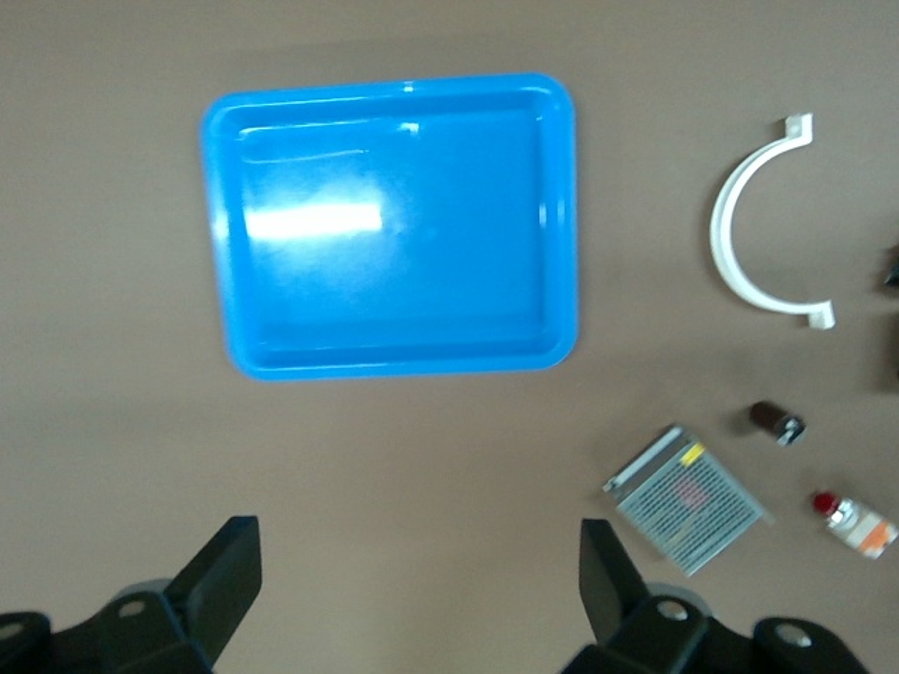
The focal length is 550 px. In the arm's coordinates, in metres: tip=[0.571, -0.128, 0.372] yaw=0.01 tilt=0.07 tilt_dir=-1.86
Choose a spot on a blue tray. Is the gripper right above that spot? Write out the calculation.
Blue tray: pixel (391, 221)
Where the gripper would land: (451, 349)
Error right in the picture ≈ -0.056 m
Error up in the picture ≈ 0.125 m
Picture right, in the arm's axes = (cos(yaw), sin(yaw)) = (cos(0.01), sin(0.01)) = (1.000, 0.010)
Picture up, in the arm's axes = (-sin(yaw), cos(yaw)) = (-0.010, 1.000)
Move = error right × picture right + error up × picture up = -0.056 × (1.000, 0.010) + 0.125 × (-0.010, 1.000) = (-0.057, 0.124) m
Goal = tip + move = (0.571, -0.128) + (-0.057, 0.124) = (0.514, -0.004) m
Length of the move = √((-0.057)² + 0.124²) = 0.136 m
Lined up (within 0.02 m)? 0.136 ≥ 0.02, so no
